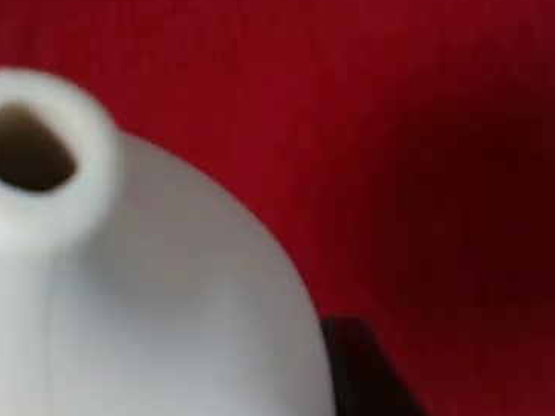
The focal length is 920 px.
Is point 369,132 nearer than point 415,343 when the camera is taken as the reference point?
Yes

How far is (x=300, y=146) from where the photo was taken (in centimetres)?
28.5

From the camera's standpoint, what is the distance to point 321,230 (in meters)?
0.29

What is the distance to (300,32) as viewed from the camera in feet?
0.91

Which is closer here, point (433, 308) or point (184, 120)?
point (184, 120)

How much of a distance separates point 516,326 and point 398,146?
0.242 ft

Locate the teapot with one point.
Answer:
(34, 317)

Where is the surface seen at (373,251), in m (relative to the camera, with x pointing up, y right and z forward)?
(-0.014, 0.031, 0.297)

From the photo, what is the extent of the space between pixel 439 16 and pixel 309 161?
59mm

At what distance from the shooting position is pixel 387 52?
0.921ft

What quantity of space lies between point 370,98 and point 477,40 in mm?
37

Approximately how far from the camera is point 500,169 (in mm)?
295

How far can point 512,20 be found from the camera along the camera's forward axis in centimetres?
28.3

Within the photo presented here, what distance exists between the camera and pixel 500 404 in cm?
31.6

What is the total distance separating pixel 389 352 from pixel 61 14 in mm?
149

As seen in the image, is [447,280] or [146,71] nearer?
[146,71]

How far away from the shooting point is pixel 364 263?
0.976ft

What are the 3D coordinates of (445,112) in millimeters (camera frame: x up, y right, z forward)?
(30, 52, 288)
